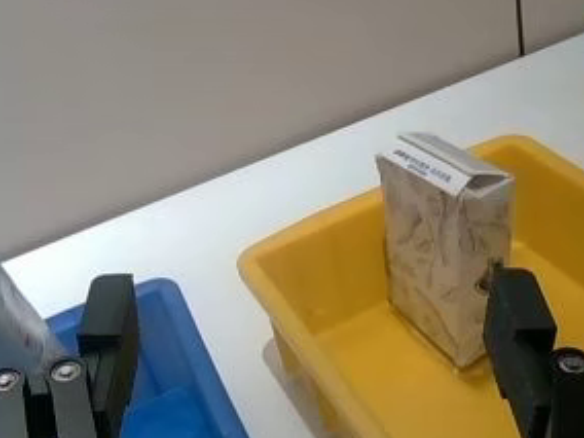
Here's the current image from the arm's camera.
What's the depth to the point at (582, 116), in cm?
Around 62.3cm
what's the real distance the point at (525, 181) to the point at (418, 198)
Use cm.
Around 11.9cm
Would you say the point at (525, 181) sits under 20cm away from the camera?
No
